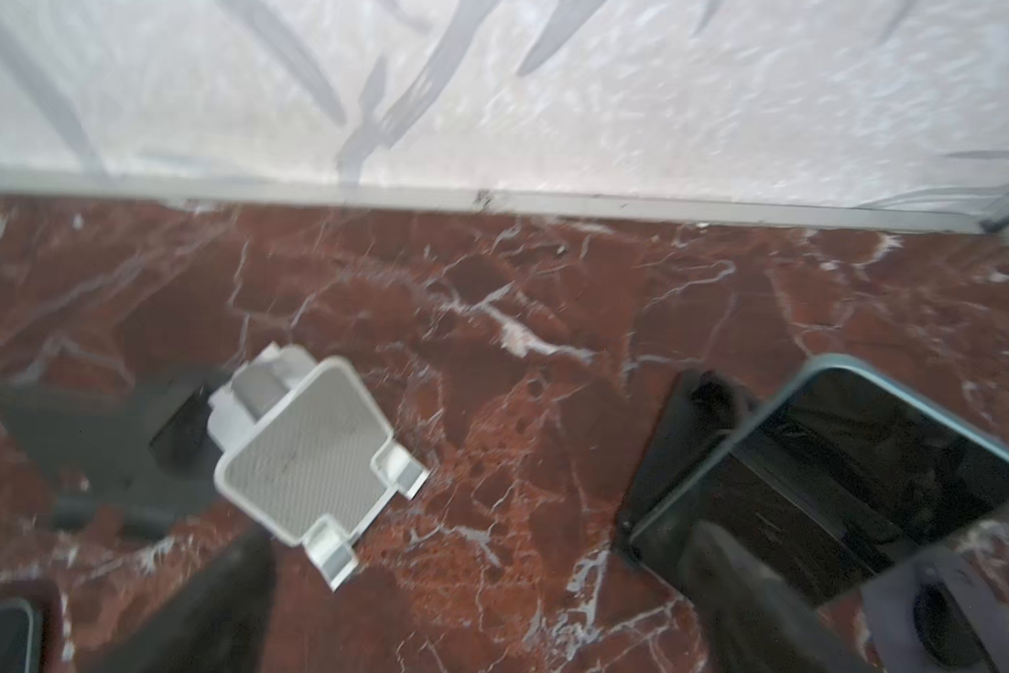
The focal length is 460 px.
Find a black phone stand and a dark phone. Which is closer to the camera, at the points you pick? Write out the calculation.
Black phone stand: at (686, 429), depth ≈ 28.8 cm
Dark phone: at (862, 479), depth ≈ 17.0 cm
Compare the depths: 17.0 < 28.8
Answer: dark phone
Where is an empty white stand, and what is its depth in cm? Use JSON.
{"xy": [308, 459], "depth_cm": 20.6}
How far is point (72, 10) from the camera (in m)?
0.278
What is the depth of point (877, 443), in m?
0.162
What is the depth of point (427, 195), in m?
0.392
